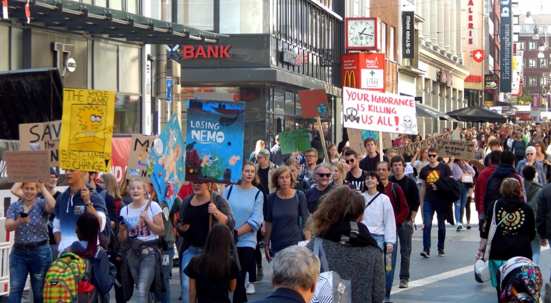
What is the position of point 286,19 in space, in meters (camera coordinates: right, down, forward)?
(0.40, -4.76, 28.78)

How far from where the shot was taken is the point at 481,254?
9164mm

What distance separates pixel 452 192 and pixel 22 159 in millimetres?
7414

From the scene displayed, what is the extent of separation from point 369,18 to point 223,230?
107 ft

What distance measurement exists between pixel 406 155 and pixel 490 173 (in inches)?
426

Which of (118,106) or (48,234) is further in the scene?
(118,106)

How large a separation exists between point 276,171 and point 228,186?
675mm

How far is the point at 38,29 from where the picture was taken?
15289 millimetres

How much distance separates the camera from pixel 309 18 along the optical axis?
32969 mm

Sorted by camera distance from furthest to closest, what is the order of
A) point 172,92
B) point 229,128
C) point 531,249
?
point 172,92 > point 531,249 > point 229,128

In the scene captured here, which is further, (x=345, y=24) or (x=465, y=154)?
(x=345, y=24)

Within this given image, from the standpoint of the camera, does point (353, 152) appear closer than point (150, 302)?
No

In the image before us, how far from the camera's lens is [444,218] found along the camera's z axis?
12906 millimetres

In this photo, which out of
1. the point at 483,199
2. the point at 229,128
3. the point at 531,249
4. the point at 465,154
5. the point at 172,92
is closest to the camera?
the point at 229,128

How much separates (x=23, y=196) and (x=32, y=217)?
0.80ft

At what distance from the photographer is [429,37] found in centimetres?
5725

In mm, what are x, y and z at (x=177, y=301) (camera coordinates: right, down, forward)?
(-1182, 1806, 9625)

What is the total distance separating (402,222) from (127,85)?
1069 cm

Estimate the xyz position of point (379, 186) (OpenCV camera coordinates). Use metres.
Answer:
(1.23, 0.41, 9.46)

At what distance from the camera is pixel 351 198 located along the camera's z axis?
5617mm

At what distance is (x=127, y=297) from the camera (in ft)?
26.9

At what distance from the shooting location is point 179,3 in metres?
26.4

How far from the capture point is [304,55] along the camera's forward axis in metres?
31.8
